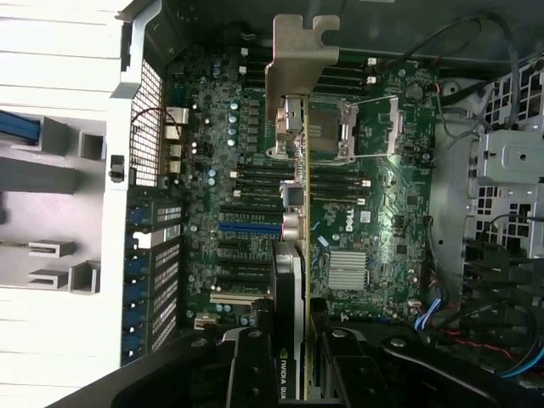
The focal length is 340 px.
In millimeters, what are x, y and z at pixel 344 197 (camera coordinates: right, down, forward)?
(85, -12, 389)

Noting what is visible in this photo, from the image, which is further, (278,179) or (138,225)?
(278,179)

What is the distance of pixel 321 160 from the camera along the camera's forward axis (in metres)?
0.388

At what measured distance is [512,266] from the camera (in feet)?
1.054

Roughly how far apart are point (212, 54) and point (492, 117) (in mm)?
334

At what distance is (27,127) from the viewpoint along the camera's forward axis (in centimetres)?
34.3

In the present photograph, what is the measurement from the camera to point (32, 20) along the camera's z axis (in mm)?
398

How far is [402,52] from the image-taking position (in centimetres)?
37.8

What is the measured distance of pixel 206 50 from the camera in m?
0.383

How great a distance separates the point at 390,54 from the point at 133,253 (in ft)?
1.136

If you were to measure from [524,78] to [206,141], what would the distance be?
1.123ft

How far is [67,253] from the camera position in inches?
15.50

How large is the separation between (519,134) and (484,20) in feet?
0.357

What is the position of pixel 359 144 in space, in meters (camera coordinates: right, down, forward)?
(0.103, -0.074, 0.389)

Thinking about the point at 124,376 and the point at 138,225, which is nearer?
the point at 124,376

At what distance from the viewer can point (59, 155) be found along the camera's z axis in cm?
39.1

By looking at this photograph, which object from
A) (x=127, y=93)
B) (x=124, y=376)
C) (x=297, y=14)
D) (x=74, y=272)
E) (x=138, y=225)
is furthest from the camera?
(x=74, y=272)

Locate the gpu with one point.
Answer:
(294, 212)
